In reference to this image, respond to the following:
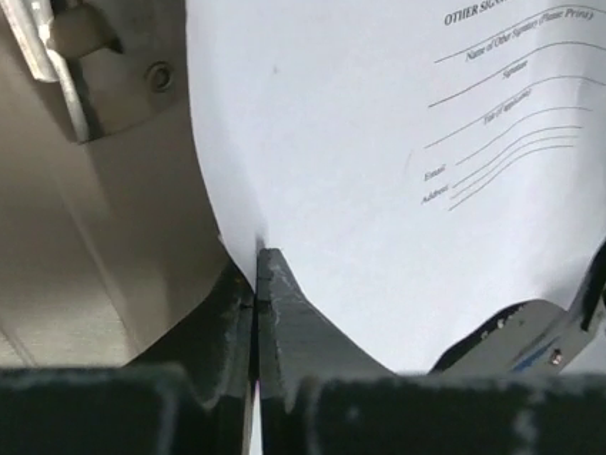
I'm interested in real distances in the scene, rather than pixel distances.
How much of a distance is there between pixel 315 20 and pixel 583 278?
0.278 m

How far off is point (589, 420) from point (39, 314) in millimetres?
112

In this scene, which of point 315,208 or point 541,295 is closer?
point 315,208

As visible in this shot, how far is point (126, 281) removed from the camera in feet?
0.443

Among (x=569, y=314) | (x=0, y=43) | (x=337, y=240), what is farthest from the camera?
(x=569, y=314)

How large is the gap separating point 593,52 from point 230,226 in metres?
0.149

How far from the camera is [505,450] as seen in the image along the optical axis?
35 millimetres

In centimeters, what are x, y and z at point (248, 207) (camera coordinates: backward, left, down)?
(-14.0, 1.3, -0.5)

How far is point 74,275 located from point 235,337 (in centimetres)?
4.8

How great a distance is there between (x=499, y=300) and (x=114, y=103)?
217mm

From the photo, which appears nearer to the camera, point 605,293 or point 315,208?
point 315,208

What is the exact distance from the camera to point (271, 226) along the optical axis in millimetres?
150

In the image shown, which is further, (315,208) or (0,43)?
(315,208)

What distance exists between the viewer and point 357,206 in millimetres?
173

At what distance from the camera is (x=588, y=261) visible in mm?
339

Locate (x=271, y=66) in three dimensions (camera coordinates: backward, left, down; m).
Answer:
(-0.124, 0.007, -0.033)

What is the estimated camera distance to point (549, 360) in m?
0.367

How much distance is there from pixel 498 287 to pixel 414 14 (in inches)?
6.17

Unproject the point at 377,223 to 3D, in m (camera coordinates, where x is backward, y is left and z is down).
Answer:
(-0.184, -0.021, -0.002)

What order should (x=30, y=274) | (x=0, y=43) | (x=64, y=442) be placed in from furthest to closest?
(x=30, y=274)
(x=0, y=43)
(x=64, y=442)

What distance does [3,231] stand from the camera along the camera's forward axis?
0.356ft

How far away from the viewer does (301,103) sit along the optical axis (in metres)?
0.136

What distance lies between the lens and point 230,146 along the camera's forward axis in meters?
0.127
